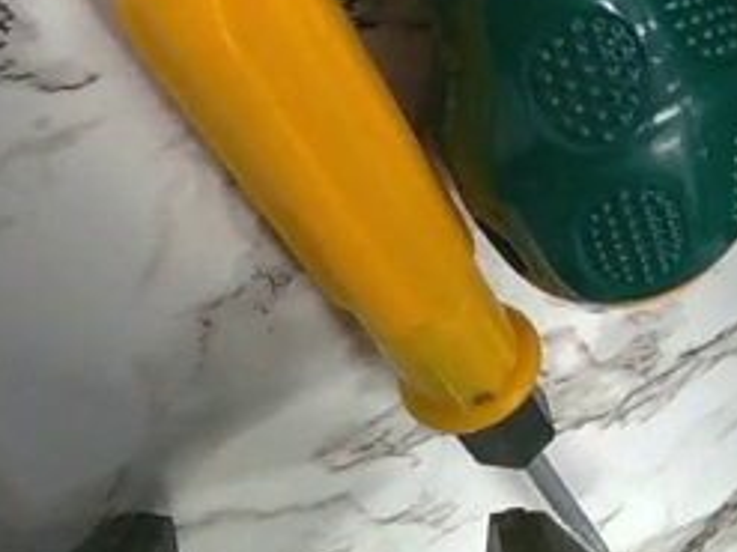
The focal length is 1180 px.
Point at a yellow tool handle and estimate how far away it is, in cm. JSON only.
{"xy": [234, 16], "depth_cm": 10.4}
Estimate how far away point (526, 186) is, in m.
0.117
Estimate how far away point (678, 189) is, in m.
0.114
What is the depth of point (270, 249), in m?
0.137
